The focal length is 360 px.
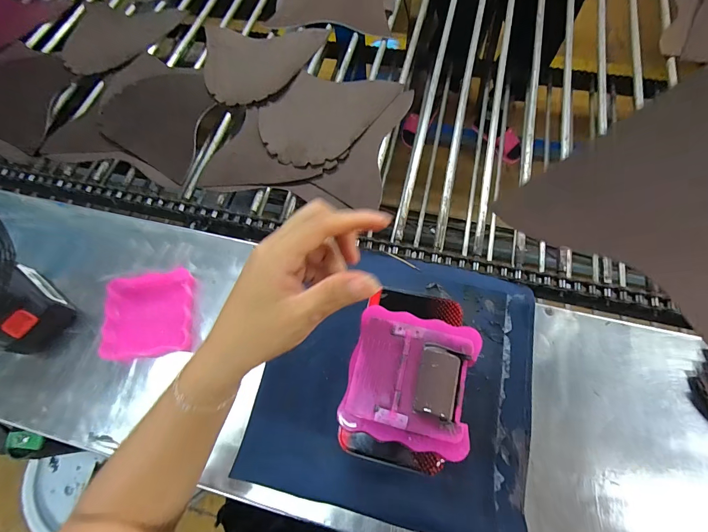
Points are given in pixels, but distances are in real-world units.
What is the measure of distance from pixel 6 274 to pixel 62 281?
124 mm

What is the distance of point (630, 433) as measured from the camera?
386 mm

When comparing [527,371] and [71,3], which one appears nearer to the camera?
[527,371]

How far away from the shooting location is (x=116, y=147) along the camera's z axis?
24.12 inches

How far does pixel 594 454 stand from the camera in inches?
15.12

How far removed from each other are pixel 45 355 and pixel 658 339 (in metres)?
0.77

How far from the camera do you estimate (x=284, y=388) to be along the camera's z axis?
1.379ft

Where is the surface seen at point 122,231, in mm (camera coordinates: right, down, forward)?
(-335, -50, 514)

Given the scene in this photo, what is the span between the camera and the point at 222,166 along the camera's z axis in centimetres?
58.7

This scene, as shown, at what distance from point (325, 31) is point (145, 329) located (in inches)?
24.97

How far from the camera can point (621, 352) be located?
42.4 centimetres

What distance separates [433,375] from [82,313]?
0.47m

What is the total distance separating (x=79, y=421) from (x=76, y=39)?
775mm

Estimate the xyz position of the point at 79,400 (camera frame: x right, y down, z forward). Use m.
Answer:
(-0.333, 0.163, 0.432)

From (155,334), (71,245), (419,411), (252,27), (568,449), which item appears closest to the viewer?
(419,411)

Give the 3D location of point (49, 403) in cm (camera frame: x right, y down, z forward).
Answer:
(-37.2, 16.8, 43.4)

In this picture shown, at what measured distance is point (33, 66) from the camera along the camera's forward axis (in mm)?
705

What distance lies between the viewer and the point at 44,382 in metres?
0.44

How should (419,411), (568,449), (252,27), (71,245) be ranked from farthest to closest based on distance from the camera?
(252,27)
(71,245)
(568,449)
(419,411)

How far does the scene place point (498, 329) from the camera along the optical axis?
436mm

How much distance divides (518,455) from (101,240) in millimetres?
609

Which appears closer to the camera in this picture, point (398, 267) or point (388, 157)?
point (398, 267)

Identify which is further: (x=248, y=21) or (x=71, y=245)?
(x=248, y=21)
